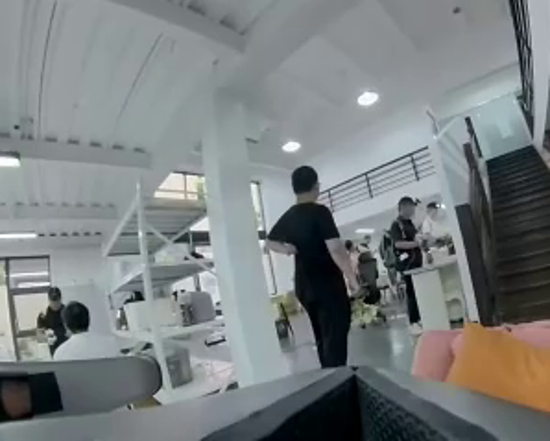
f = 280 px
- depth offset the surface at 412,161 relative to the surface at 526,30: 14.7 feet
- depth to the surface at 268,109: 23.5 feet
- the surface at 253,59 depth: 6.0 feet
- the surface at 178,21 depth value: 5.2 feet
- sensor-to-surface at 119,107 distance: 8.2 feet
- distance from camera to the surface at 192,96: 8.1 feet
- the surface at 268,109 ↔ the surface at 253,59 distance: 18.4 feet
